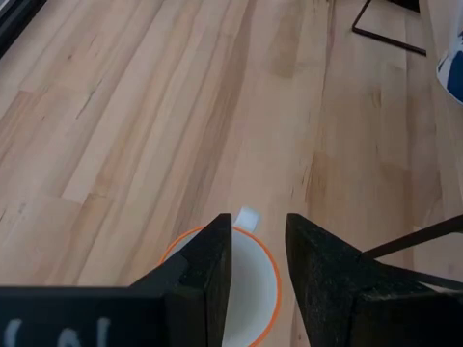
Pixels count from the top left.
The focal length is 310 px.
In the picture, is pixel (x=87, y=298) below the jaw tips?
yep
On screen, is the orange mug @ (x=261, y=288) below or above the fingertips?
below
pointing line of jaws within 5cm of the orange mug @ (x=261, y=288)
nope
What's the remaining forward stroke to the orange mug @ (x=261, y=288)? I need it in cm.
8cm
